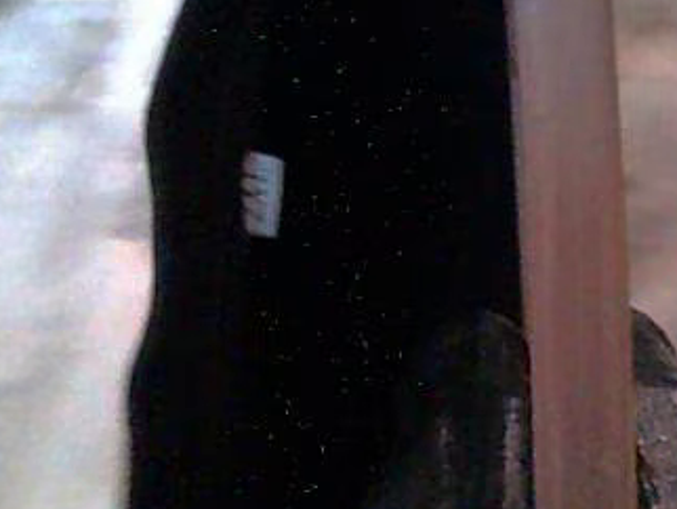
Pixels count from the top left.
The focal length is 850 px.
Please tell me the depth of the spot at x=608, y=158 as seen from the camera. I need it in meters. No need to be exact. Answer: The spot at x=608, y=158 lies at roughly 0.06 meters from the camera.
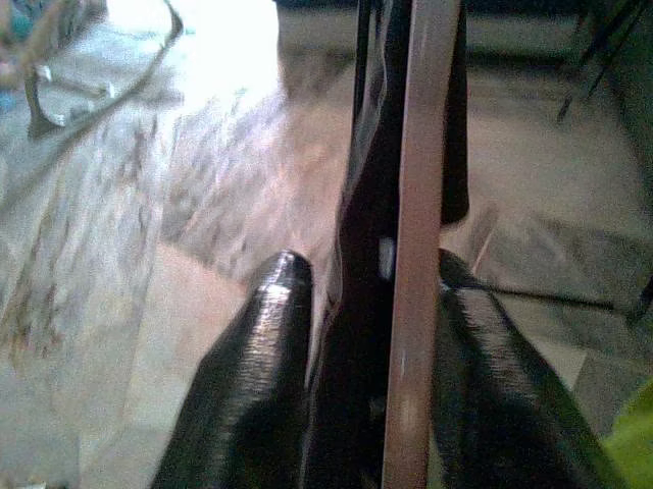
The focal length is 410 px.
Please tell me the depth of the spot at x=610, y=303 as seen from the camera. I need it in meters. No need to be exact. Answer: The spot at x=610, y=303 lies at roughly 0.81 meters from the camera.
